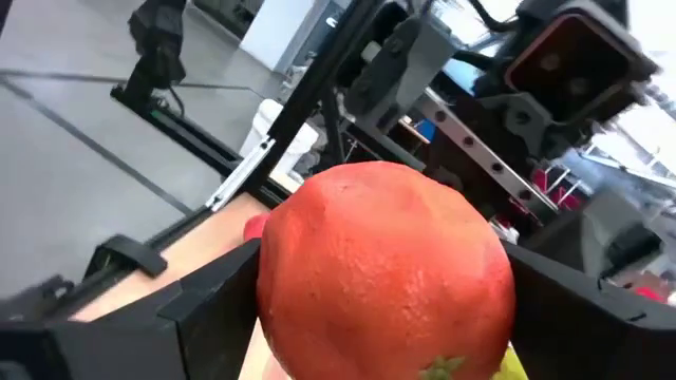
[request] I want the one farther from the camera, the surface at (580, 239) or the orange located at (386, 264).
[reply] The surface at (580, 239).
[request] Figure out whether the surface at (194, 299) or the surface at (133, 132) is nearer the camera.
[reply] The surface at (194, 299).
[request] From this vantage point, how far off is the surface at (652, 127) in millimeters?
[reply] 3870 mm.
